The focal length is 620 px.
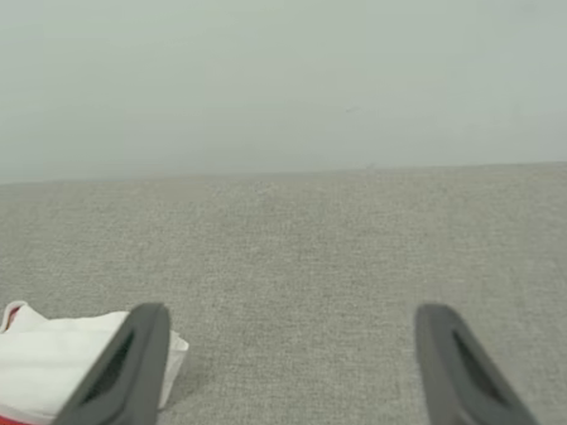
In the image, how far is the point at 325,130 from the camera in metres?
0.646

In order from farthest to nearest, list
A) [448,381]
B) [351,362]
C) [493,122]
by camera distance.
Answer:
[493,122] → [351,362] → [448,381]

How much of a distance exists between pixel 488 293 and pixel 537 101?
35.5 centimetres

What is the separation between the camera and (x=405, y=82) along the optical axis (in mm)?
614

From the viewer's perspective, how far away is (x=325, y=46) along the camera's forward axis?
60.4cm

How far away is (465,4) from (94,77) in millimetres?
363

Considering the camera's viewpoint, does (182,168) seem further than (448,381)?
Yes

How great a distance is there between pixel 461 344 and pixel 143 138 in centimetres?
61.0

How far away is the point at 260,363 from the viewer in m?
0.287

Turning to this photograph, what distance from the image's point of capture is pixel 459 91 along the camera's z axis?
0.613 m

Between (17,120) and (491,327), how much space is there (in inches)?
22.08

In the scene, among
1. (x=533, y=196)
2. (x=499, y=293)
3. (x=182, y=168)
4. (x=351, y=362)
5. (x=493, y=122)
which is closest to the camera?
(x=351, y=362)

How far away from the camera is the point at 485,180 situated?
17.33 inches

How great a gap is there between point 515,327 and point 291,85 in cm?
39.0

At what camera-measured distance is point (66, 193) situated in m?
0.483

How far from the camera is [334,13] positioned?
58.7 cm

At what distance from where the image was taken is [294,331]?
306mm

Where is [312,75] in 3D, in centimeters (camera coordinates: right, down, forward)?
(2.9, -13.3, 61.8)

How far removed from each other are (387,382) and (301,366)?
4.1 cm

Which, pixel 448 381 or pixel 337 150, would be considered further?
pixel 337 150

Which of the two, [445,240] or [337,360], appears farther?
[445,240]

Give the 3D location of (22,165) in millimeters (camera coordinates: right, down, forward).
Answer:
(-292, -52, 700)

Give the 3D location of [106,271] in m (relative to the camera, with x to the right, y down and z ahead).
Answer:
(-0.105, 0.035, 0.366)
